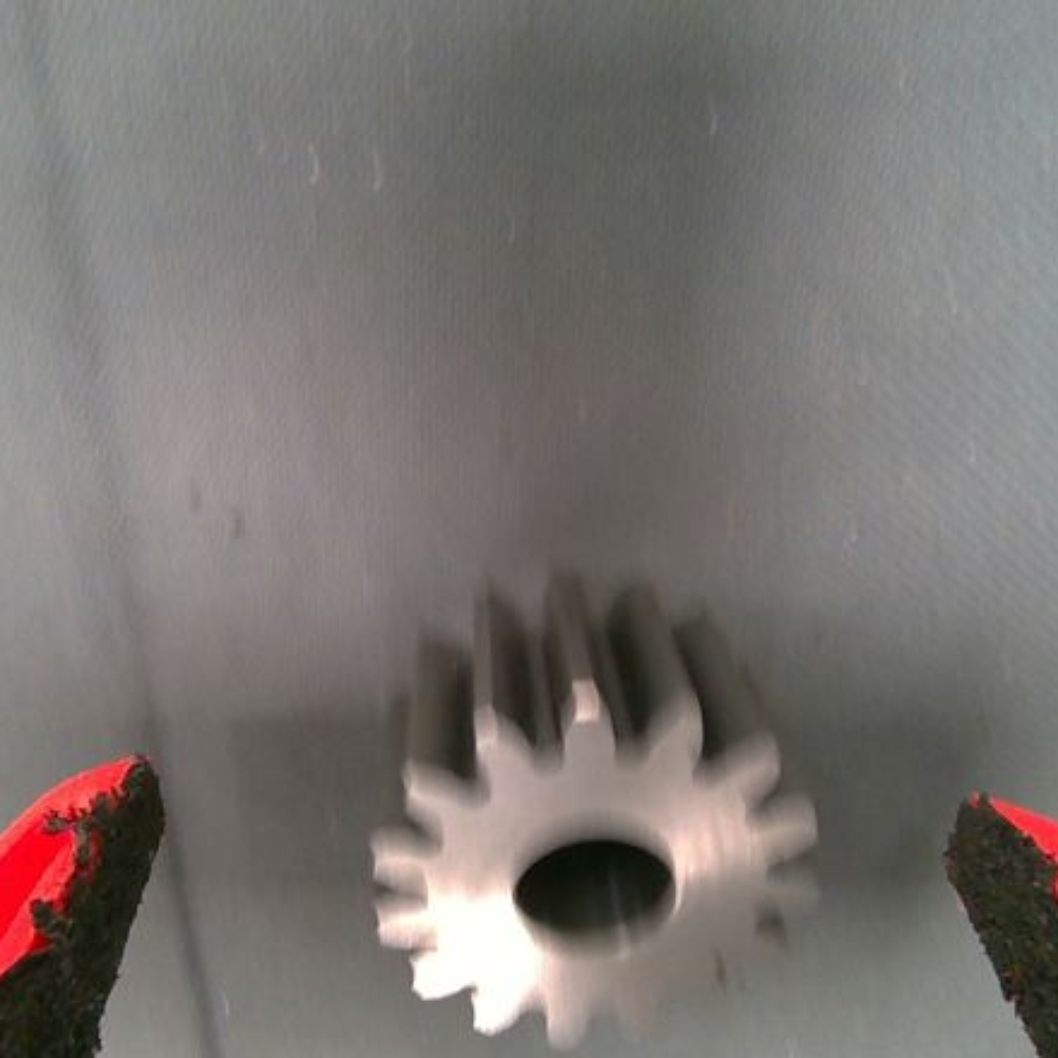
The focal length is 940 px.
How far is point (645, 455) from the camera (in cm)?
9.1
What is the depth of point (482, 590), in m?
0.10
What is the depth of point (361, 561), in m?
0.10
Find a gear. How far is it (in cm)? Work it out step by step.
Pixel: (597, 852)
Edge pixels: (474, 659), (669, 991)
Apparent size = √((669 − 474)² + (991 − 659)²) = 385 px
Real size ≈ 3.7 cm
Depth = focal length × real size / apparent size = 940 × 3.7 / 385 = 9.0 cm
